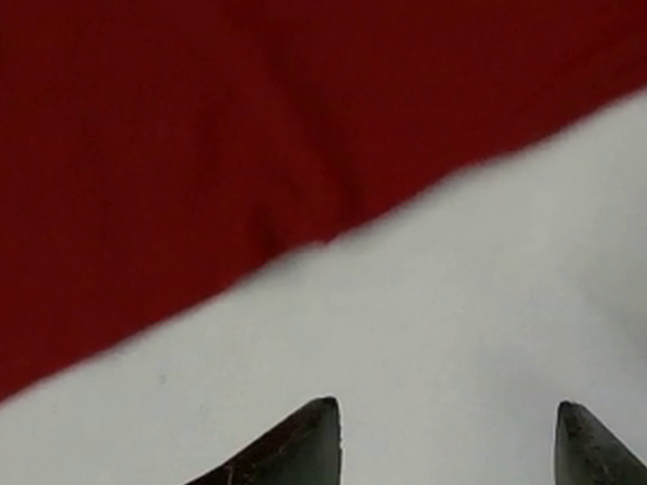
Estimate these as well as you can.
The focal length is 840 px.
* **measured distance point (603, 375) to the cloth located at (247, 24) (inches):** 5.1
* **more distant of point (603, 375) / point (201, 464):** point (201, 464)
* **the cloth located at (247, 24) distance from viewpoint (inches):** 8.6
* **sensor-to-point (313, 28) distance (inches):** 8.4
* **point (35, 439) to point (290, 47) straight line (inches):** 6.2
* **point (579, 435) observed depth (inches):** 4.6
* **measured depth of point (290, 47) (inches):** 8.5
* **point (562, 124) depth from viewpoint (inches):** 7.8
